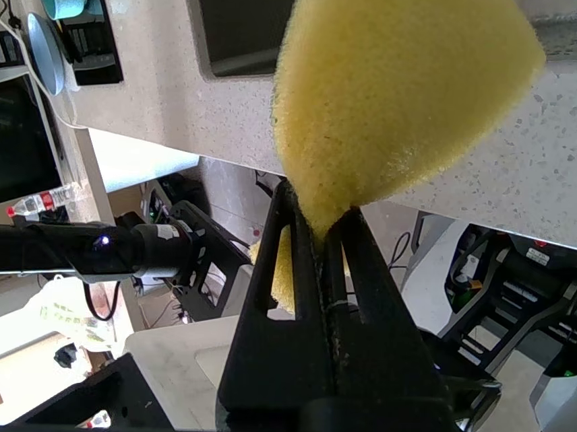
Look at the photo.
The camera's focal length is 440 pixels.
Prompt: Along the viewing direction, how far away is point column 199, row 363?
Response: approx. 395 millimeters

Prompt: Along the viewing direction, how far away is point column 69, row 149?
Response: approx. 1286 millimeters

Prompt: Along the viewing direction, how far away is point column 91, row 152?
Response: approx. 1213 millimeters

